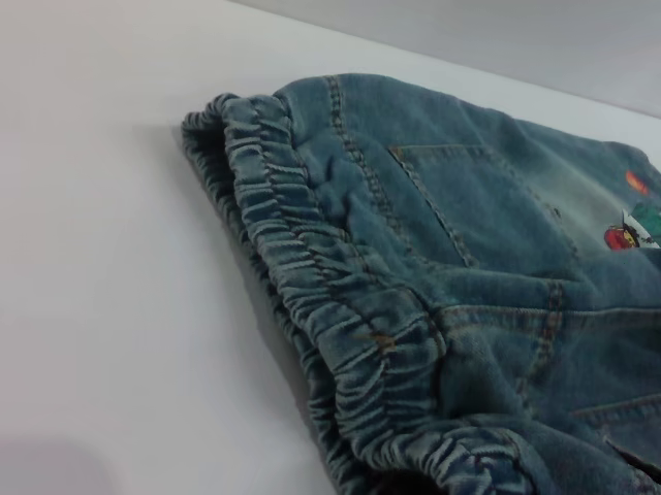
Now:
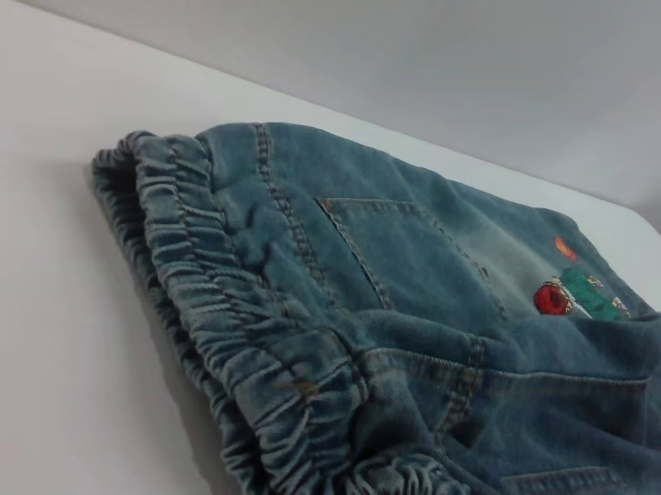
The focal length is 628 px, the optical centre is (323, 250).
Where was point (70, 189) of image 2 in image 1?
[164, 152]
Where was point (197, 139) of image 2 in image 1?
[276, 97]
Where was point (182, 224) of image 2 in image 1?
[268, 182]
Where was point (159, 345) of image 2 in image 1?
[256, 296]
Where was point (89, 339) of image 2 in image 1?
[197, 293]
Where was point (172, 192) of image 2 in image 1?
[258, 152]
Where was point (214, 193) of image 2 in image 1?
[295, 149]
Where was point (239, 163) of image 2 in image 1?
[314, 118]
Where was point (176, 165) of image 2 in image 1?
[259, 125]
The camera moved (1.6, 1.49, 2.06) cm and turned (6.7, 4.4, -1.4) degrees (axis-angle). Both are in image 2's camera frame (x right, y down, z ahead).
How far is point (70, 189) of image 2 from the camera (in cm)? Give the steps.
Same point in image 1: (164, 152)
Lens distortion: small
Corrected for the turn = (164, 152) rotated by (-6.7, -4.4, 1.4) degrees = (115, 220)
Shift in x = 115 - 70 = 45 px
Pixels from centre = 115 - 323 = -208 px
Depth = (focal length · move right - pixels from centre · move ahead) / shift = (628 · 1.6 - (-208) · 2.06) / 45 = (1004.8 - (-428.48)) / 45 = 1433.28 / 45 = 31.9 cm
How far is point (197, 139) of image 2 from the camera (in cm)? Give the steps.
Same point in image 1: (276, 97)
Lens distortion: small
Corrected for the turn = (276, 97) rotated by (-6.7, -4.4, 1.4) degrees = (231, 170)
Shift in x = 231 - 197 = 34 px
Pixels from centre = 231 - 323 = -92 px
Depth = (focal length · move right - pixels from centre · move ahead) / shift = (628 · 1.6 - (-92) · 2.06) / 34 = (1004.8 - (-189.52)) / 34 = 1194.32 / 34 = 35.1 cm
